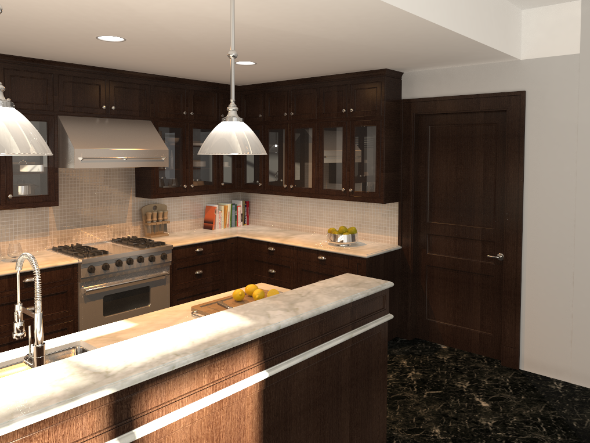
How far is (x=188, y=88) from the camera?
212 inches

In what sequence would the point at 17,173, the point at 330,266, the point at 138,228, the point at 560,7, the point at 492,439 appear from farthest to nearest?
the point at 138,228 > the point at 330,266 > the point at 17,173 > the point at 560,7 > the point at 492,439

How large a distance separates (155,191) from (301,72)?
1903mm

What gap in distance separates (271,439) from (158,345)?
0.70m

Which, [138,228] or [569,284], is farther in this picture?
[138,228]

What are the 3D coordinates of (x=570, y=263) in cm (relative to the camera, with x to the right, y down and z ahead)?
(217, 33, 409)

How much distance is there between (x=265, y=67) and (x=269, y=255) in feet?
6.41

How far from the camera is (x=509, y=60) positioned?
13.7 ft

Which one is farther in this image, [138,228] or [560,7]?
[138,228]

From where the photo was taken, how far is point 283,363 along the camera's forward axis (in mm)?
2290

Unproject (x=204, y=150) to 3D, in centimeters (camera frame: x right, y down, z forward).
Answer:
(-40, -31, 222)

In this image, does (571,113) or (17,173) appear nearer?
(571,113)

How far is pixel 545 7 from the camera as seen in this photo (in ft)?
13.0

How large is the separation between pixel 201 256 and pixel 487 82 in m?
3.23

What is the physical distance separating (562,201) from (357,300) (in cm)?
233

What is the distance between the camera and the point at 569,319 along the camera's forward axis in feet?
13.6

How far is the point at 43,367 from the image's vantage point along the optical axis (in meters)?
1.78

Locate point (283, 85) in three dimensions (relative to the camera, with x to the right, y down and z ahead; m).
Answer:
(-0.13, -1.47, 5.46)

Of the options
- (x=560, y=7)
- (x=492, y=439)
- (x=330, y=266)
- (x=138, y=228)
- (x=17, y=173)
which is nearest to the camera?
(x=492, y=439)

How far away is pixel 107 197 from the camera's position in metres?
5.14

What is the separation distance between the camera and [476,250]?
4676mm

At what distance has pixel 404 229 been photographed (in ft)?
16.5

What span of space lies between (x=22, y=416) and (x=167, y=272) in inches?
140
